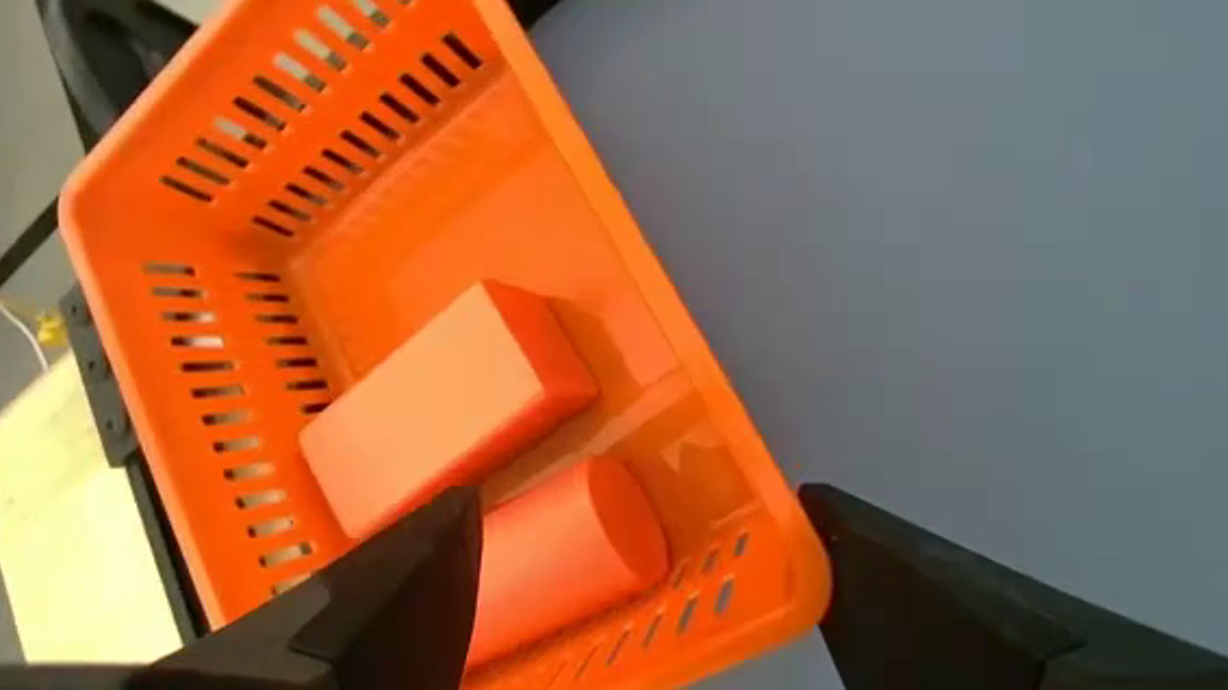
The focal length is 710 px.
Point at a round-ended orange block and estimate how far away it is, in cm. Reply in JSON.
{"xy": [573, 539], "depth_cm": 14.1}
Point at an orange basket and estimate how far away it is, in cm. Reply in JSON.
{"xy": [346, 165], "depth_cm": 18.8}
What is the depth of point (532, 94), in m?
0.11
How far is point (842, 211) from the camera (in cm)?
14.7
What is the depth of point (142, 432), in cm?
15.3
